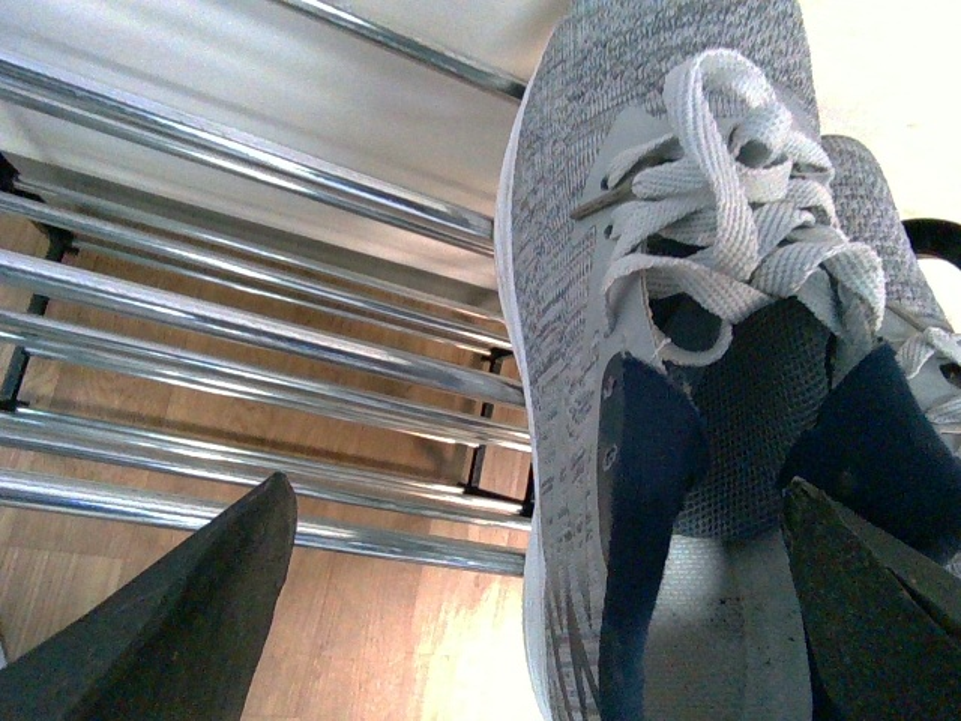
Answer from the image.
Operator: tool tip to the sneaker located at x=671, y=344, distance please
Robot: 3.9 centimetres from the fingertips.
